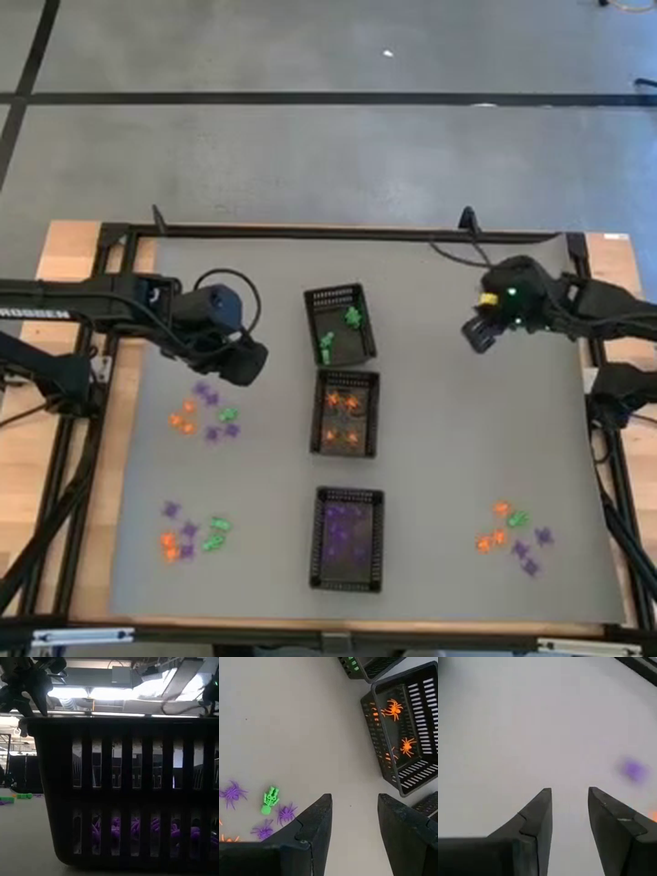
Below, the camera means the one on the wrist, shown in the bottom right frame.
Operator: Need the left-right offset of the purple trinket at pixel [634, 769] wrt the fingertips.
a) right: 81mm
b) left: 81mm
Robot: a
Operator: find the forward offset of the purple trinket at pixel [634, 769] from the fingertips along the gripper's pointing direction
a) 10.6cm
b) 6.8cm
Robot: a
